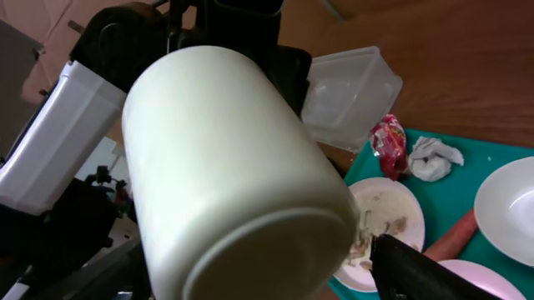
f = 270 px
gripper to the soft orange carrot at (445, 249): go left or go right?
right

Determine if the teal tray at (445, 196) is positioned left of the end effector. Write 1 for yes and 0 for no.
0

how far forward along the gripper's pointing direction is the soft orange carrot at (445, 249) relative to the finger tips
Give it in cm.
18.0 cm

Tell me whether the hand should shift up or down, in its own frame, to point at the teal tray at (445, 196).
down

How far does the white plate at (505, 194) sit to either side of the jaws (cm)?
27.0 cm right

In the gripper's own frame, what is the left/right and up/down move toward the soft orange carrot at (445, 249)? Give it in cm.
22.3 cm right / 18.0 cm down

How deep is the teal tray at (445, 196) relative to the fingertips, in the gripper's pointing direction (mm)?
253 mm

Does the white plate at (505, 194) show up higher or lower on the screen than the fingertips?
higher

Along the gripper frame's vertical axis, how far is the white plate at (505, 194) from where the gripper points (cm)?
10.1 cm down

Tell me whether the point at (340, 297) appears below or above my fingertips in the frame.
below

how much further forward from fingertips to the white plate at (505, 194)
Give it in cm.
18.4 cm

